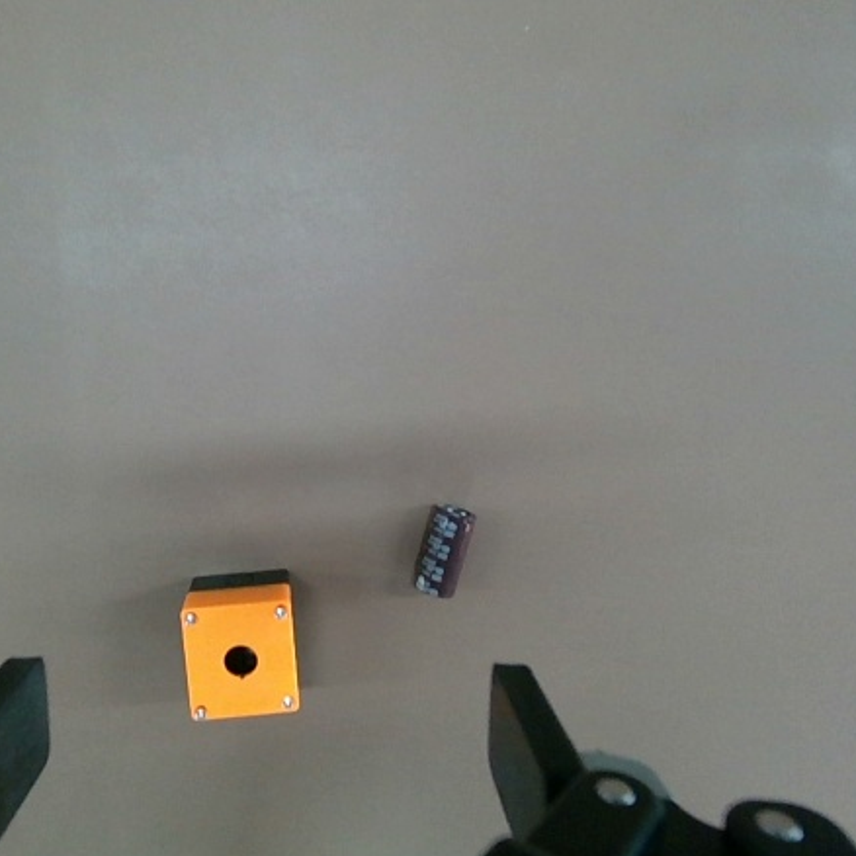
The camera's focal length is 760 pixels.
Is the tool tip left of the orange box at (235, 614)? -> No.
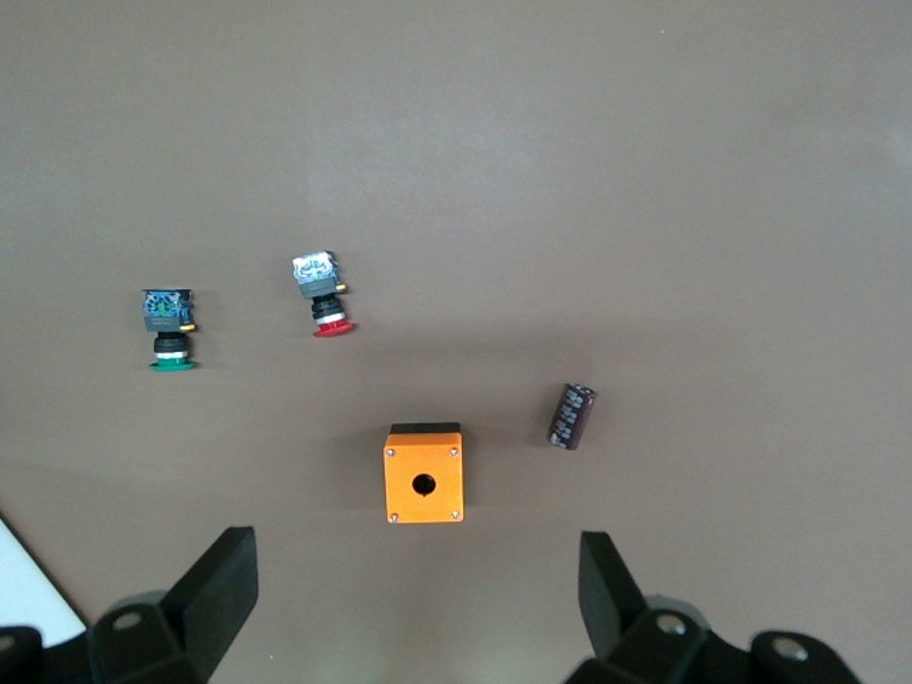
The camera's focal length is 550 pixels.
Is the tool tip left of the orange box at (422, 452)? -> No.
